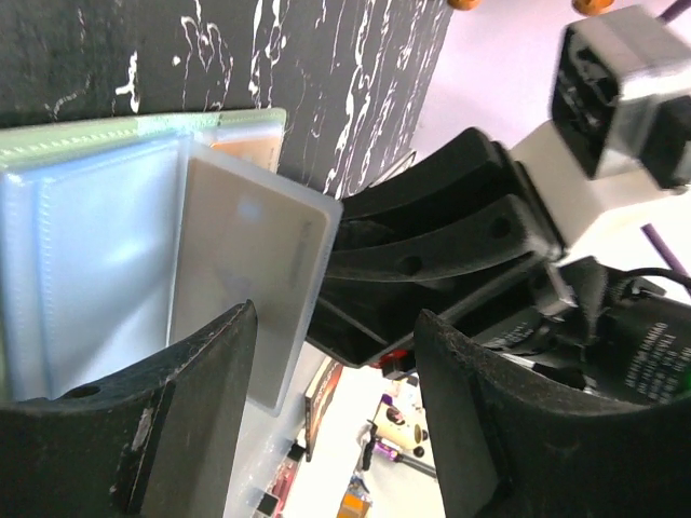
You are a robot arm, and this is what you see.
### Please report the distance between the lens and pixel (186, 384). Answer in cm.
That's 8.4cm.

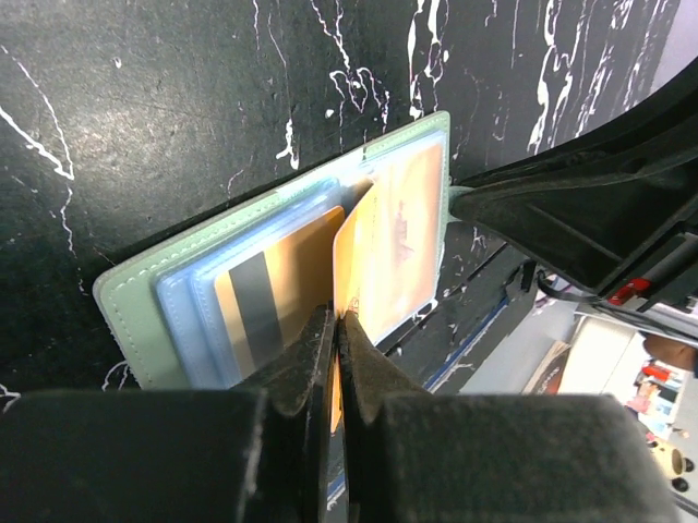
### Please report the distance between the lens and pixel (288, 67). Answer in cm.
That's 12.3cm.

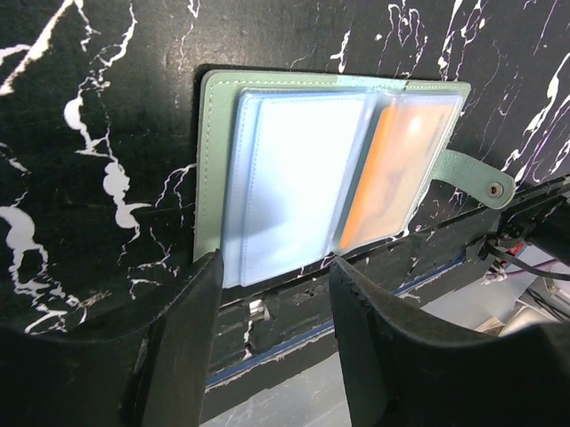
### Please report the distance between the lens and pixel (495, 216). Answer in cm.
That's 35.5cm.

